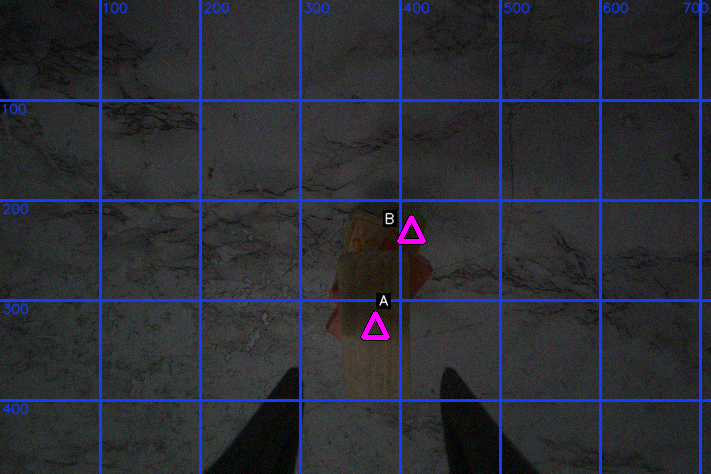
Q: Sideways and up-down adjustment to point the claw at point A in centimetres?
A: For a straight-on approach to point A, shift the end effector 0.2 centimetres to the right and 0.5 centimetres up.
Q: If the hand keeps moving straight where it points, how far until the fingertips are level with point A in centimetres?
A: The approach-axis offset between the TCP and point A is 2.2 centimetres.
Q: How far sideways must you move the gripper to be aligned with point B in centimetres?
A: In the left-right direction, point B is displaced from the claw by 2.5 centimetres to the right.
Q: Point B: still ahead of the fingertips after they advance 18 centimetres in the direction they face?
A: no
